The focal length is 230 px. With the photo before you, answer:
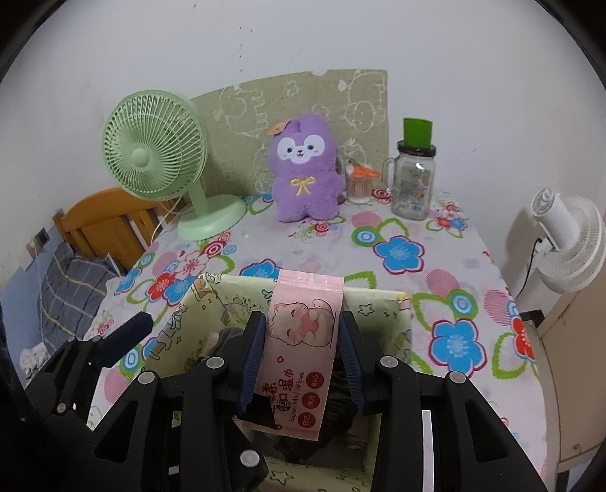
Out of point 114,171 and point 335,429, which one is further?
point 114,171

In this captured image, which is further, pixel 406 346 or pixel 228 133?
pixel 228 133

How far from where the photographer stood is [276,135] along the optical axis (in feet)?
1.411

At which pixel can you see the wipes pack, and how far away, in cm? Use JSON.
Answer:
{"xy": [303, 363], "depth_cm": 11.2}

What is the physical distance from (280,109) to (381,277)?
404 mm

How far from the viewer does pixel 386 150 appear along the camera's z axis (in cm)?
46.3

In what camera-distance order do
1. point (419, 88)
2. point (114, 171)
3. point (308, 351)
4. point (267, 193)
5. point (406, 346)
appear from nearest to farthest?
point (308, 351) < point (406, 346) < point (114, 171) < point (419, 88) < point (267, 193)

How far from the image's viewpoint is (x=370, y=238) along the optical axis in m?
0.385

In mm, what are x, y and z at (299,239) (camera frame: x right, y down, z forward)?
(-3, -34, 410)

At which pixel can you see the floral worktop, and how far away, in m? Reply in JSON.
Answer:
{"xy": [436, 288], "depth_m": 0.285}

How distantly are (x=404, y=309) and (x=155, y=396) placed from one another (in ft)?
0.541

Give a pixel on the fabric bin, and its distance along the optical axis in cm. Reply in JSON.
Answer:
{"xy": [383, 303], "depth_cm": 18.0}

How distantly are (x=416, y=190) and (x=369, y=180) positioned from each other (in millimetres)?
107

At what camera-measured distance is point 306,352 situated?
0.374 feet

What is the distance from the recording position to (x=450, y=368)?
19.9 cm

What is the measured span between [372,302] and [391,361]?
0.352 feet

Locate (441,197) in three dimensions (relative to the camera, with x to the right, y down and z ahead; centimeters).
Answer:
(32.9, -14.5, 46.3)

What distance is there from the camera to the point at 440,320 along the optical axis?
0.247 m

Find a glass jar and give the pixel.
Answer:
(413, 181)

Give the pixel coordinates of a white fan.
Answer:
(568, 242)

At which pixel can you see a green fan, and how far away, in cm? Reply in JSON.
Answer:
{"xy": [159, 159], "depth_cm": 30.3}

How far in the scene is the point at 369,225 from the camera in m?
0.414

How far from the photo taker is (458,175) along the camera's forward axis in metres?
0.457
